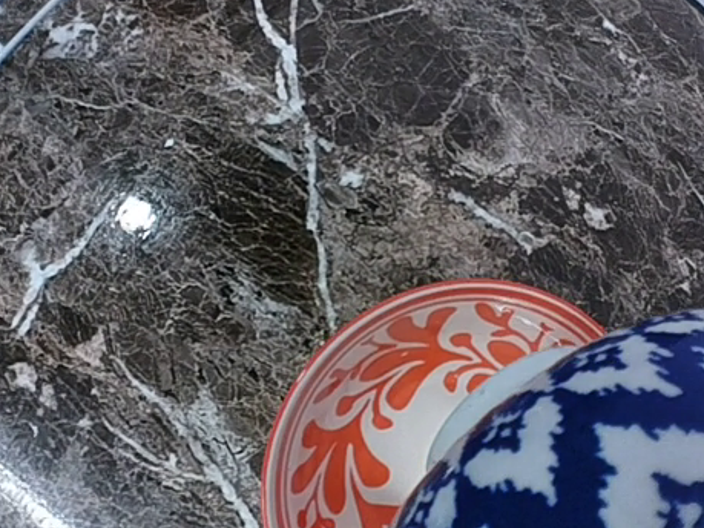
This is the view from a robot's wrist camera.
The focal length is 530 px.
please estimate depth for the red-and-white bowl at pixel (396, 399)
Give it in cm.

About 16.9 cm

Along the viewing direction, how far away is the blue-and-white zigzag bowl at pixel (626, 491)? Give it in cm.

About 4.4 cm

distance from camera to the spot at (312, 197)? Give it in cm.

About 20.8 cm

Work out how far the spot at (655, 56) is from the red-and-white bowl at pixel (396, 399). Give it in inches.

About 8.9 in

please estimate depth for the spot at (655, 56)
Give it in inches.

About 9.2 in

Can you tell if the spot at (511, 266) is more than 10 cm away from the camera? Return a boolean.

True

